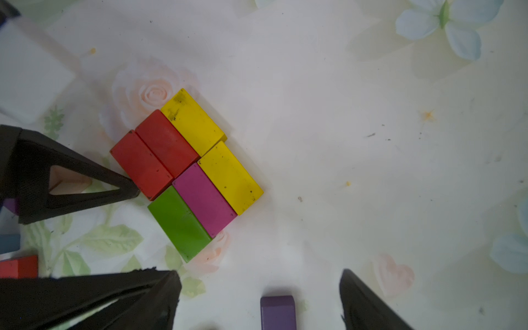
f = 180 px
Seen from the gripper's frame, the fingertips reach the red brick @ column 140, row 164 by moving 11 cm to the left, 2 cm up and 9 cm forward.
In the gripper's forward direction, the gap from the tips to the loose purple brick @ column 278, row 311 measures 3 cm.
Lining up the fingers on the loose purple brick @ column 278, row 311 means moving them 2 cm to the right and 8 cm down.
